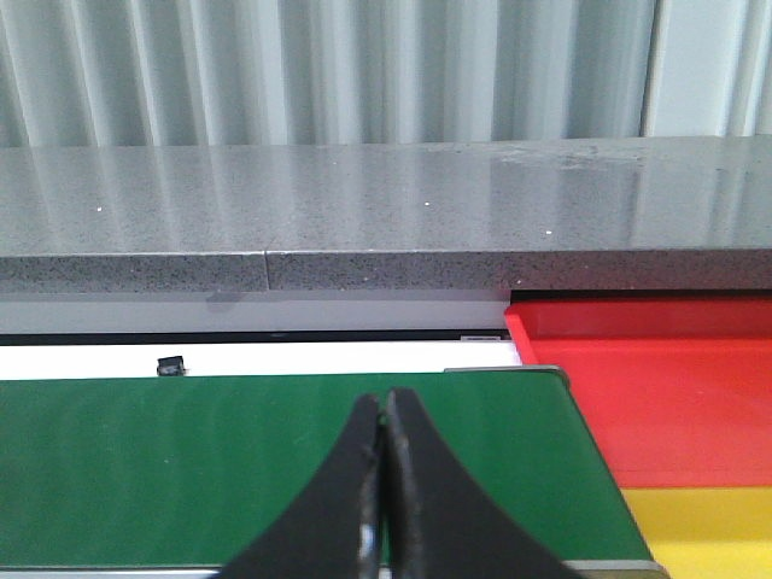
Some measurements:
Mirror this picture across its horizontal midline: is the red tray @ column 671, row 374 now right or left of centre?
Right.
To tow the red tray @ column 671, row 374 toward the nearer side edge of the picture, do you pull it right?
Yes.
